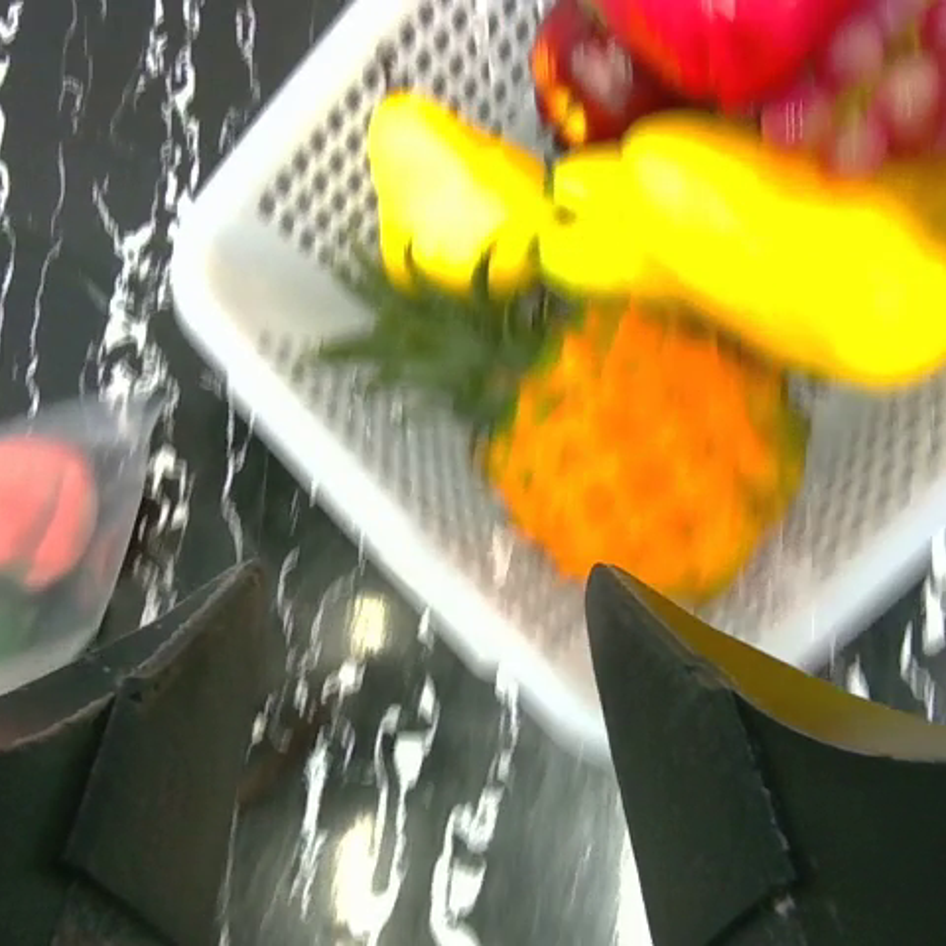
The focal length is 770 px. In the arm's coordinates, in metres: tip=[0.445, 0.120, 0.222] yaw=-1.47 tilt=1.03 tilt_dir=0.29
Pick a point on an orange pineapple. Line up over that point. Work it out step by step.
Orange pineapple: pixel (643, 448)
Spot straight below the gripper: (540, 582)
Error right in the picture ≈ 0.038 m
Error up in the picture ≈ 0.040 m
Picture right, in the arm's axes = (cos(yaw), sin(yaw)) = (cos(-1.47), sin(-1.47)) = (0.101, -0.995)
Picture up, in the arm's axes = (-sin(yaw), cos(yaw)) = (0.995, 0.101)
Move = error right × picture right + error up × picture up = 0.038 × (0.101, -0.995) + 0.040 × (0.995, 0.101) = (0.044, -0.034) m
Target = tip + move = (0.445, 0.120) + (0.044, -0.034) = (0.489, 0.086) m
Distance to move = √(0.044² + (-0.034)²) = 0.056 m
Lined up before the move (within 0.02 m)? 0.056 ≥ 0.02, so no
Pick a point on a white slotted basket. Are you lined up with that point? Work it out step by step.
White slotted basket: pixel (909, 468)
Spot straight below the gripper: (540, 582)
Error right in the picture ≈ 0.117 m
Error up in the picture ≈ 0.033 m
Picture right, in the arm's axes = (cos(yaw), sin(yaw)) = (cos(-1.47), sin(-1.47)) = (0.101, -0.995)
Picture up, in the arm's axes = (-sin(yaw), cos(yaw)) = (0.995, 0.101)
Move = error right × picture right + error up × picture up = 0.117 × (0.101, -0.995) + 0.033 × (0.995, 0.101) = (0.045, -0.113) m
Target = tip + move = (0.445, 0.120) + (0.045, -0.113) = (0.490, 0.007) m
Distance to move = √(0.045² + (-0.113)²) = 0.122 m
Lined up (within 0.02 m)? 0.122 ≥ 0.02, so no
